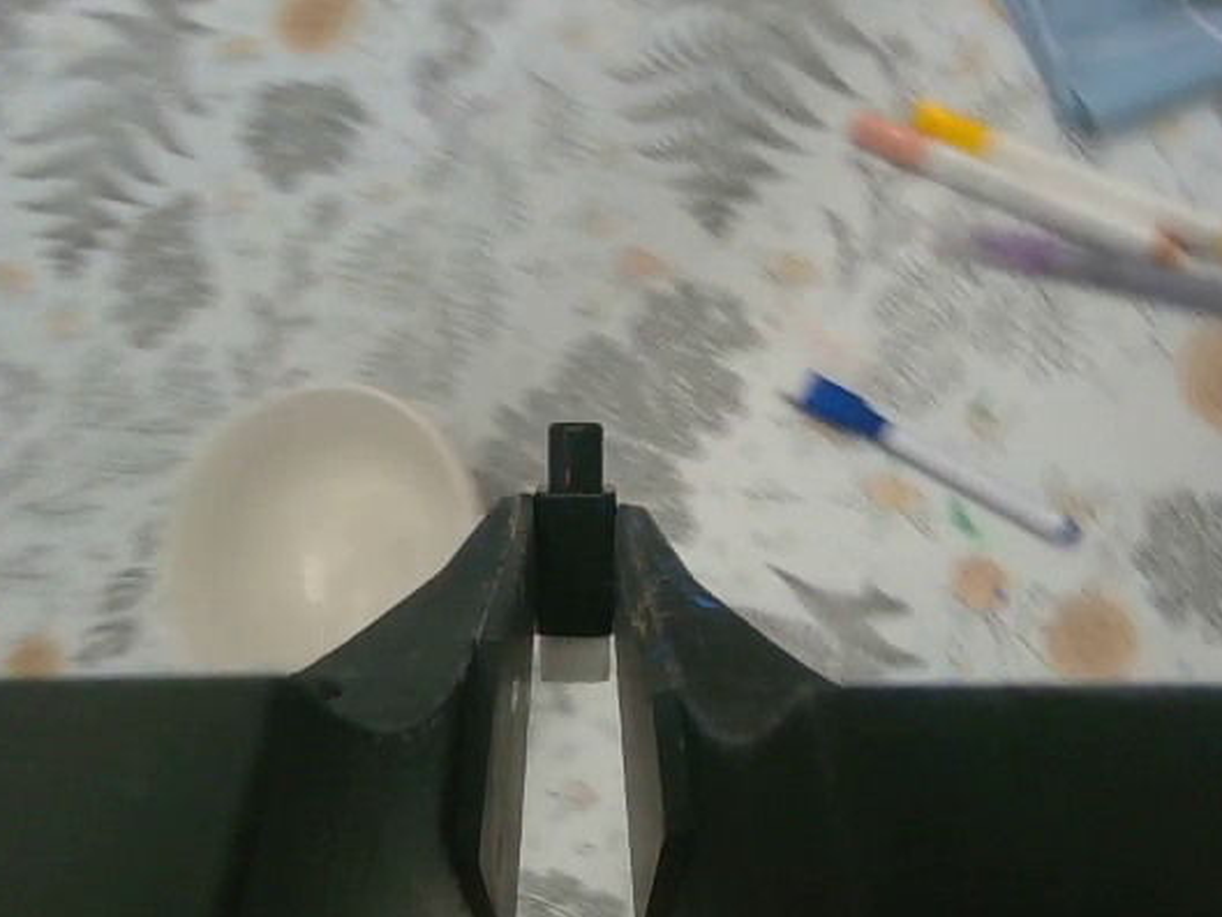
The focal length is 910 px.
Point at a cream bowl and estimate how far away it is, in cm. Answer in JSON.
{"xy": [331, 497], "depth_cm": 34.8}
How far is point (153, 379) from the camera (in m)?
0.399
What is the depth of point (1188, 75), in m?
0.324
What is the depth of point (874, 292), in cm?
34.3
